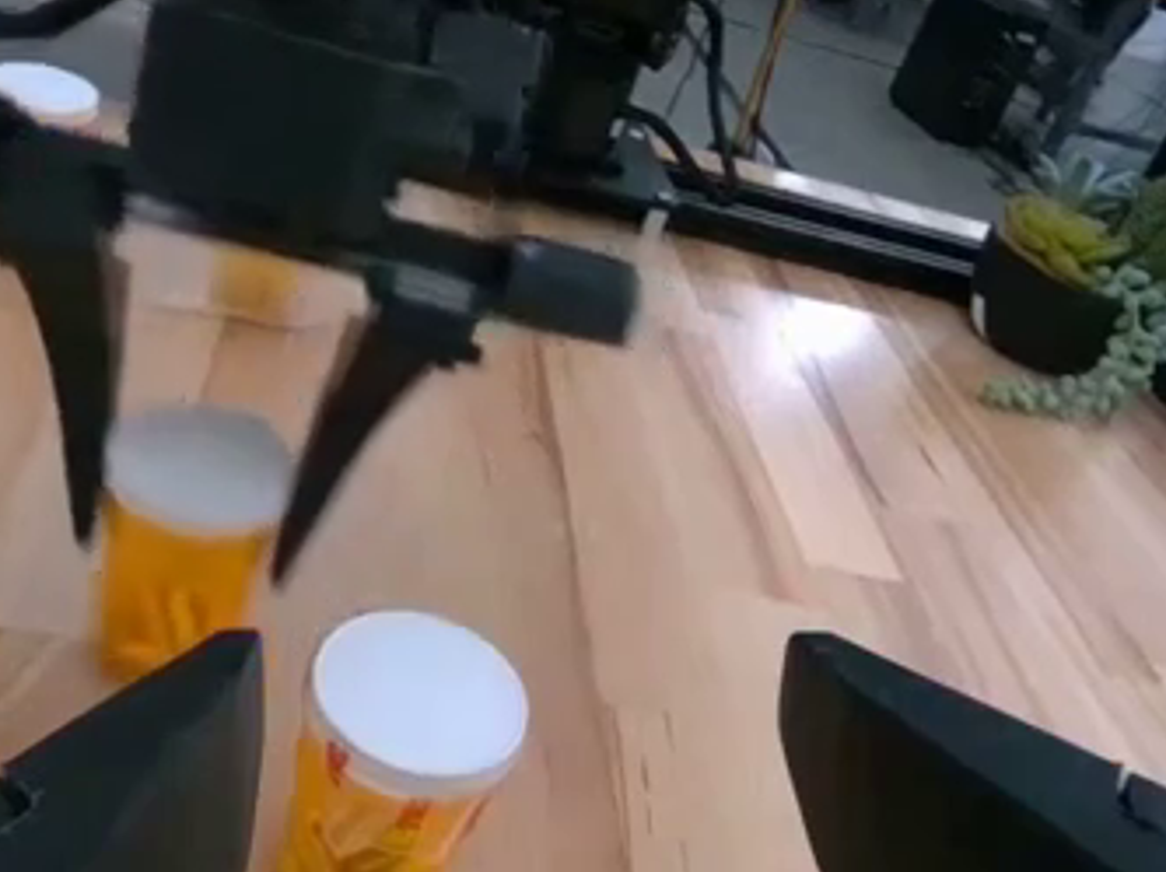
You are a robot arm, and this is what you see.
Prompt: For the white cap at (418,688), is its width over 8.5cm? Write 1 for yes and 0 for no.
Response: 0

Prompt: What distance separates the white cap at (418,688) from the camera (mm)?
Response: It's about 233mm away.

